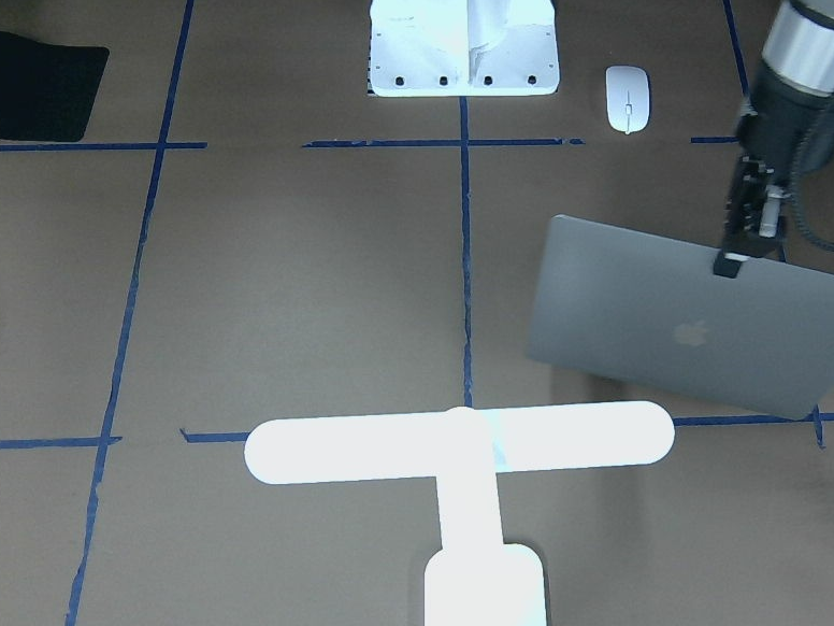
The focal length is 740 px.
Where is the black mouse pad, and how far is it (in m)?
(25, 88), 0.998 m
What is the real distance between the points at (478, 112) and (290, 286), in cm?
35.3
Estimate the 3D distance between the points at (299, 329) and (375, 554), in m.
0.279
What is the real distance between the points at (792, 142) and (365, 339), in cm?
54.0
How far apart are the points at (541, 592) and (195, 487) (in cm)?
38.5
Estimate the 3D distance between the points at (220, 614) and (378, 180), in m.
0.547
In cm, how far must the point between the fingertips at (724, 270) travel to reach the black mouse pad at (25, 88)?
95.6
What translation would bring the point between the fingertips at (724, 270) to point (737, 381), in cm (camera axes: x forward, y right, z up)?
10.4, 4.2, -10.1
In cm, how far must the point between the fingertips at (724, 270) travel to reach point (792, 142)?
15.4
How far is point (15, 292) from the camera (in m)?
0.878
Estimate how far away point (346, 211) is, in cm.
94.4
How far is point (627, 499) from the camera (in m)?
0.813
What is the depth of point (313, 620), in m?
0.748
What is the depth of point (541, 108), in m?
1.028
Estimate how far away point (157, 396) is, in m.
0.836
